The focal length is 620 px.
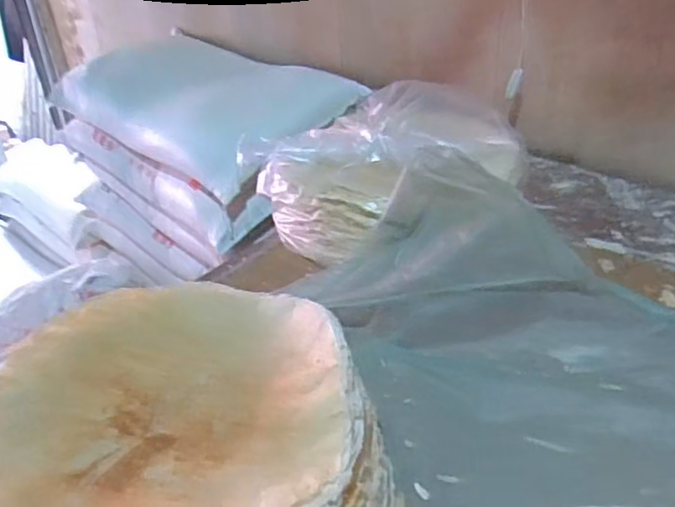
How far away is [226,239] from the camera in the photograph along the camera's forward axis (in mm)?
1301

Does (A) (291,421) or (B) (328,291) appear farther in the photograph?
(B) (328,291)

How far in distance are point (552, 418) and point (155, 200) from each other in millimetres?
1139

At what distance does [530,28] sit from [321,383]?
878 millimetres

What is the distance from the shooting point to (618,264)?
89.7 cm

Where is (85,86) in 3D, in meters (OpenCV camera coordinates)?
(-0.682, -0.454, 1.642)

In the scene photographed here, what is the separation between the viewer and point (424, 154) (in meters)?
0.777

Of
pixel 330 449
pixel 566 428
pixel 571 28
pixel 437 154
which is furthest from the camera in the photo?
pixel 571 28

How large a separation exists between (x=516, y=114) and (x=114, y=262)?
1.154 m

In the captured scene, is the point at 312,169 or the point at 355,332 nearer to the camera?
the point at 355,332

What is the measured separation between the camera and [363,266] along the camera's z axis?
2.702 ft

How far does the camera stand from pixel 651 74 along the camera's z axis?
3.500 ft

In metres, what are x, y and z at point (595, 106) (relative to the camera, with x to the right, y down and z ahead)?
(0.463, -0.265, 1.139)

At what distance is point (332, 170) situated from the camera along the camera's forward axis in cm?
96.0

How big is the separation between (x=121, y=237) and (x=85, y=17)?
108.3 cm

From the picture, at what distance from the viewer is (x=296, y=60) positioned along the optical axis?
62.08 inches

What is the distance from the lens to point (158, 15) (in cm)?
202.5

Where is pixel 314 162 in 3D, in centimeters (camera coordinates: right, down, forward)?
(-3.7, -14.2, 96.6)

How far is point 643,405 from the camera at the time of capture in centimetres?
68.5

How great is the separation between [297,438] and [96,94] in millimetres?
1374

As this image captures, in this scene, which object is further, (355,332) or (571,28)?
(571,28)

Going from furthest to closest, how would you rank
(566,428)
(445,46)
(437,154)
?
(445,46) → (437,154) → (566,428)

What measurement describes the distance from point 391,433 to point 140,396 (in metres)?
0.262
